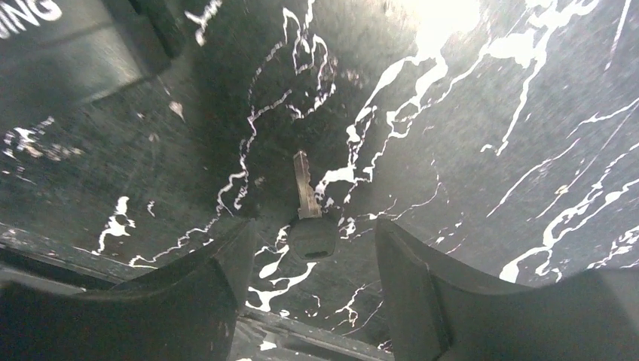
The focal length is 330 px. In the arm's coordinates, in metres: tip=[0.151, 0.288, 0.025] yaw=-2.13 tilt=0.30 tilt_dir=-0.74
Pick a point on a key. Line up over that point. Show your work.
Key: pixel (313, 235)
Where the gripper would land: (302, 207)
Error right in the image ~ 0.006 m
Error up in the image ~ -0.019 m
Image right, in the arm's axes = (cos(yaw), sin(yaw)) = (cos(-2.13), sin(-2.13)) = (-0.531, -0.848)
Image up, in the arm's axes = (-sin(yaw), cos(yaw)) = (0.848, -0.531)
Move = error right * image right + error up * image up = 0.006 * (-0.531, -0.848) + (-0.019) * (0.848, -0.531) = (-0.019, 0.005) m
Goal = tip + move = (0.151, 0.288) + (-0.019, 0.005) = (0.132, 0.293) m
Length of the move = sqrt((-0.019)**2 + 0.005**2) = 0.01965 m
Already lined up (within 0.02 m)? 0.01965 < 0.02, so yes
